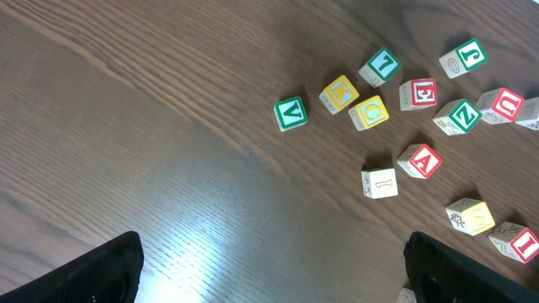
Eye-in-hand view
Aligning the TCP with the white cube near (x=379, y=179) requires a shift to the right.
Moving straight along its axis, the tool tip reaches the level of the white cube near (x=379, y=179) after 7.4 inches.
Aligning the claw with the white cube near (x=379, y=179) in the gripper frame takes 4.7 inches to the right and 3.5 inches down.
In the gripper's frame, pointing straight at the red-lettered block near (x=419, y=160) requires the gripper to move down.
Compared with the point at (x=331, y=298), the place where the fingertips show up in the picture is higher.
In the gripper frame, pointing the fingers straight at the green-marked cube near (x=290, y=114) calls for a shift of 0.9 inches to the right and 0.9 inches down.
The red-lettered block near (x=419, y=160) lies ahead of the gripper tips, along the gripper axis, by 7.8 inches.
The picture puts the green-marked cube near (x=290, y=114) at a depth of 11.9 inches.
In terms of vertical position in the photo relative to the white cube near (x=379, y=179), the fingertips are further down.
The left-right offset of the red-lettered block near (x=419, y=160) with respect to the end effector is 6.6 inches to the right.
